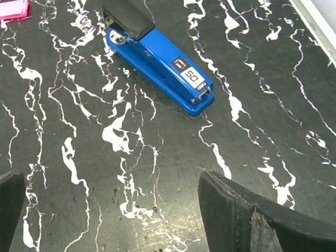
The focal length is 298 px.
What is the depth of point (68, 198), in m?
0.292
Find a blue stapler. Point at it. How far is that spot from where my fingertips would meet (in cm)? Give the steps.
Where the fingertips would meet: at (110, 176), depth ≈ 14.9 cm
Blue stapler: at (159, 54), depth ≈ 28.5 cm
Ahead = object depth − fingertip depth = 28.5 − 14.9 = 13.6 cm
Right of the fingertips ≈ 3.9 cm
Down from the fingertips ≈ -10.3 cm
Straight-line distance = √(ahead² + right² + down²) = √(13.6² + 3.9² + (-10.3)²) = 17.5 cm
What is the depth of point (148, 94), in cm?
32.2
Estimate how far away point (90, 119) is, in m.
0.322
